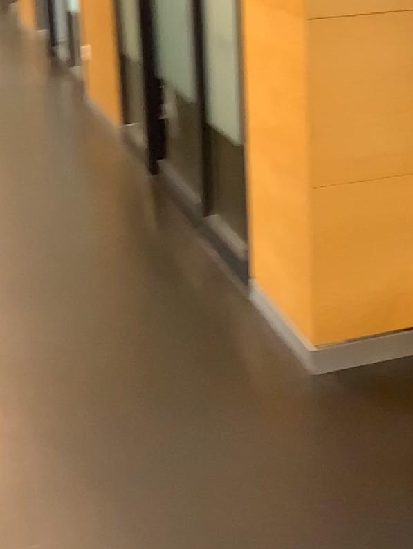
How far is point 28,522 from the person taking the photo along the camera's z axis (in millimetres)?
2775

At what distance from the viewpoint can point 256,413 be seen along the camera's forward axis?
3192 mm

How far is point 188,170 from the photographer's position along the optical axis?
4.17 m

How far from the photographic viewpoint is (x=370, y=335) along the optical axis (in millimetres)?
3435

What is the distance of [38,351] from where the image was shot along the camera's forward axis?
3614 millimetres

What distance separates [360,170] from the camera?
3.24 m

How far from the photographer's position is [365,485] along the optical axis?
284 centimetres

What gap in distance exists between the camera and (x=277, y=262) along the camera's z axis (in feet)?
11.0

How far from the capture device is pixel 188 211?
14.0 ft
